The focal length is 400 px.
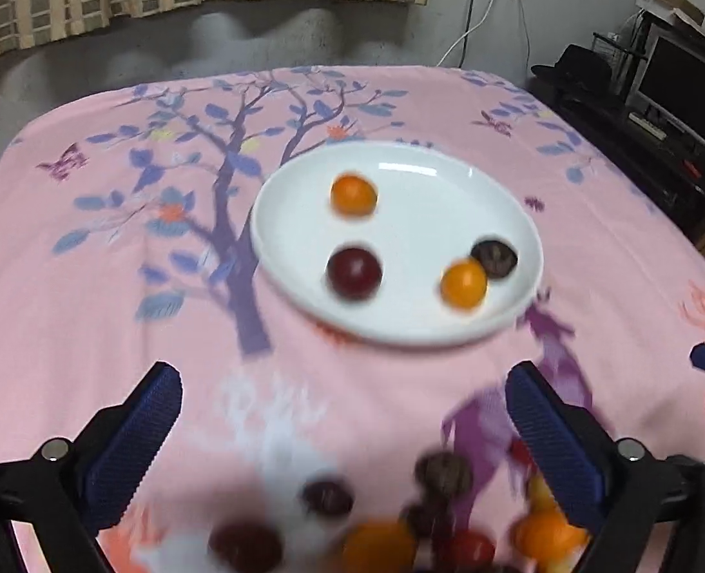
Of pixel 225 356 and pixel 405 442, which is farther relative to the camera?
pixel 225 356

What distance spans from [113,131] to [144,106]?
7.2 centimetres

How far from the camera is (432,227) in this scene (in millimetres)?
372

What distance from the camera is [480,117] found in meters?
0.559

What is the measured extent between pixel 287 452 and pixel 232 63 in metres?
0.998

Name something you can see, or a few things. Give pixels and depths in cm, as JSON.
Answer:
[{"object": "mandarin", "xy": [354, 194], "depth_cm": 34.5}, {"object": "TV stand", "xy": [656, 146], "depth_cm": 83.5}, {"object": "small orange fruit", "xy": [464, 284], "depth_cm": 28.9}, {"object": "dark brown fruit", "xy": [494, 258], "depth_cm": 32.0}, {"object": "white plate", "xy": [432, 213], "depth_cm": 38.4}, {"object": "dark red plum", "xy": [354, 271], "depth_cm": 27.9}]

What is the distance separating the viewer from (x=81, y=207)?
1.091 feet

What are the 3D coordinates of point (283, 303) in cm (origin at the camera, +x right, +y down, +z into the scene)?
(-5.1, 1.3, 29.2)

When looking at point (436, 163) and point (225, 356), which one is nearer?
point (225, 356)

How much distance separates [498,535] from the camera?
200 mm

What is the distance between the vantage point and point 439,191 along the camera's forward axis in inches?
15.83

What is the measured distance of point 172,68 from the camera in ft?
2.753

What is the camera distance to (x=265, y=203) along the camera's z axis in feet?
1.090

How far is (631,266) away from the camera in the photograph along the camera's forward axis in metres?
0.367

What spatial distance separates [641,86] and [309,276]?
1.600 metres

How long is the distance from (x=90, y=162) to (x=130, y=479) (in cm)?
44.5

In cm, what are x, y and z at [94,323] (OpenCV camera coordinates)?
(-19.7, 3.2, 25.8)

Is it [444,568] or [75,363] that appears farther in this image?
[75,363]
